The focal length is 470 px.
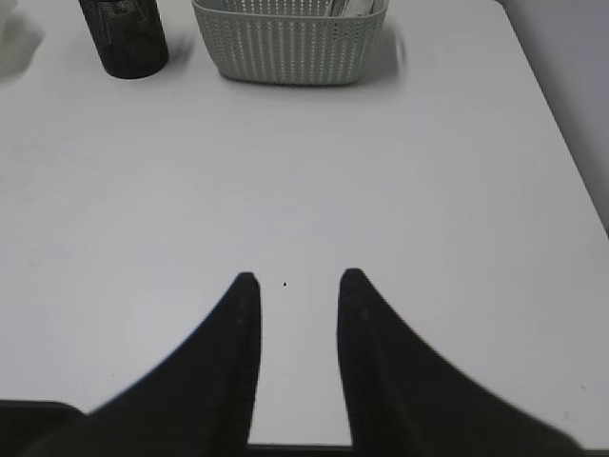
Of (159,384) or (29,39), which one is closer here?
(159,384)

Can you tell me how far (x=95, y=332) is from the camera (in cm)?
34.2

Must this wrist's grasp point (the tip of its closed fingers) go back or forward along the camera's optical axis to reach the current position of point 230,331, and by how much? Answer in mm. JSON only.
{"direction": "back", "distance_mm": 33}

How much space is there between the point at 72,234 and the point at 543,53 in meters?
0.53

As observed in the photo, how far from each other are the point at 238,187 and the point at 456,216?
19.4cm

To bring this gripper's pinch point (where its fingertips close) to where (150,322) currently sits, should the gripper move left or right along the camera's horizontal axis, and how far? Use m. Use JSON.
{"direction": "left", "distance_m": 0.114}

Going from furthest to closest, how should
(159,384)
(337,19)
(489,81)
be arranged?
(489,81)
(337,19)
(159,384)

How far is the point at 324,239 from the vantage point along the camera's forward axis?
39.0 cm

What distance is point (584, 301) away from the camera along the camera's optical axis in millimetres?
356

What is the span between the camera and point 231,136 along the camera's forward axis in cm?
46.5

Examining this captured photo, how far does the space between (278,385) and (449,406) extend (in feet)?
0.89

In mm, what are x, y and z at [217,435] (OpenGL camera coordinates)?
(-12, -29, -61)

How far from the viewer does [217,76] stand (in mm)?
524

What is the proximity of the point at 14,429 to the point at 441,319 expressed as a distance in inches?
11.74

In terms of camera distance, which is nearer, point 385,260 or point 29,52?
point 385,260

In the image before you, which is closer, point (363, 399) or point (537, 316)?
point (363, 399)

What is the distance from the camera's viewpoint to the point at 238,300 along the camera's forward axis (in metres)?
0.10

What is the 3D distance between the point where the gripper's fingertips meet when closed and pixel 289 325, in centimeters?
23.2

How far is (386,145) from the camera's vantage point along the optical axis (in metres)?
0.46

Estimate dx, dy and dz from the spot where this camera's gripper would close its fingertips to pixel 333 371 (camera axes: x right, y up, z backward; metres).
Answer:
(0.020, -0.086, -0.203)

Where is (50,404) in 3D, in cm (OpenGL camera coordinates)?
(-17.0, -12.8, -31.3)

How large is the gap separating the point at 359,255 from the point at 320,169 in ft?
0.33

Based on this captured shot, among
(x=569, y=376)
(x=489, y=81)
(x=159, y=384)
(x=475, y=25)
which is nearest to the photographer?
(x=159, y=384)

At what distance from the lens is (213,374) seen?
2.93 inches

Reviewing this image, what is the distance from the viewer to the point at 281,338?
1.111ft

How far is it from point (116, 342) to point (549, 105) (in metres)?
0.48

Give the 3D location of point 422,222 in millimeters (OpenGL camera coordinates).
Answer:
(99, -9, -400)
